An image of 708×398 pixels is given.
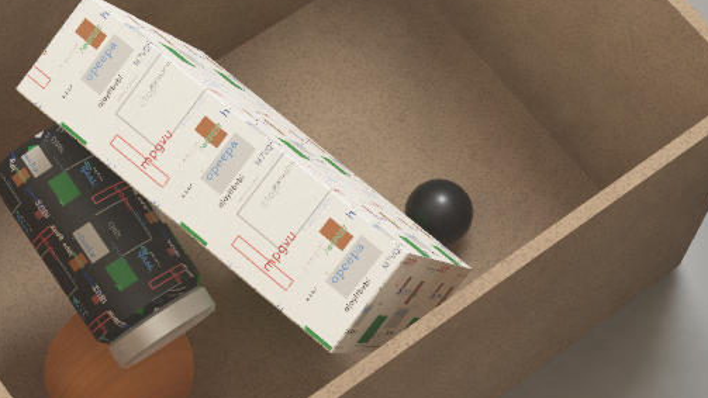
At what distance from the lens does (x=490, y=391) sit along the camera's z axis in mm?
925

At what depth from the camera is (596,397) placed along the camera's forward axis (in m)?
0.957

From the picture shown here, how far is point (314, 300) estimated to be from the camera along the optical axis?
2.383ft

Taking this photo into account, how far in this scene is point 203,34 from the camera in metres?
1.014

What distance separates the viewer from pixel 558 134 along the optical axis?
40.29 inches

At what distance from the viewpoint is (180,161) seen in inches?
29.47

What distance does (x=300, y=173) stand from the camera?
28.87 inches

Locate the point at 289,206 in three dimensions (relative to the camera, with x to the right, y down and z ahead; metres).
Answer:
(-0.030, 0.003, 0.733)

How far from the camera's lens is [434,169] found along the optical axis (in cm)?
102.0

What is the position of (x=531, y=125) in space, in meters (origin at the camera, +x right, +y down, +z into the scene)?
(0.116, -0.048, 1.036)

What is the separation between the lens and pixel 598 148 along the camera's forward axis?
985 millimetres
